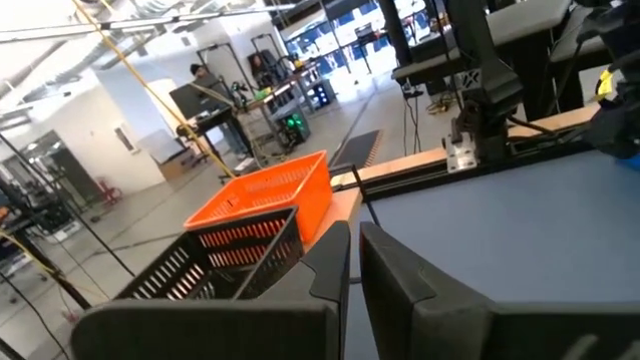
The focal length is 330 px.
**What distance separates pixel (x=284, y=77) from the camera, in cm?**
455.7 cm

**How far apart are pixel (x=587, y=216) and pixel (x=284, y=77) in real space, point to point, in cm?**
449.2 cm

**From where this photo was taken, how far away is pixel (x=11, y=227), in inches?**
84.3 in

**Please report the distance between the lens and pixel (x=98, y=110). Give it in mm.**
4608 mm

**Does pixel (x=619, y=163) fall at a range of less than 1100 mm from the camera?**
yes

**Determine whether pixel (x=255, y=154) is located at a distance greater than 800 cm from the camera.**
no

